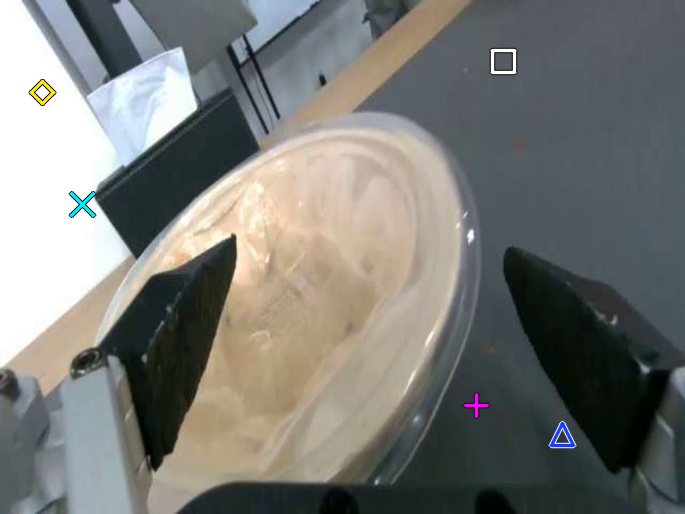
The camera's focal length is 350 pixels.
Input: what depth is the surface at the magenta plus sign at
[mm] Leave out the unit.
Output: 137
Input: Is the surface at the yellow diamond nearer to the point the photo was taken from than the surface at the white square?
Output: No.
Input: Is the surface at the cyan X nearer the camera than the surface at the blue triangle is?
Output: No.
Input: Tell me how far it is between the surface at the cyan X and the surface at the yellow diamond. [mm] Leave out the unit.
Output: 128
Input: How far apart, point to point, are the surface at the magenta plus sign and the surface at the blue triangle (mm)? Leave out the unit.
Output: 30
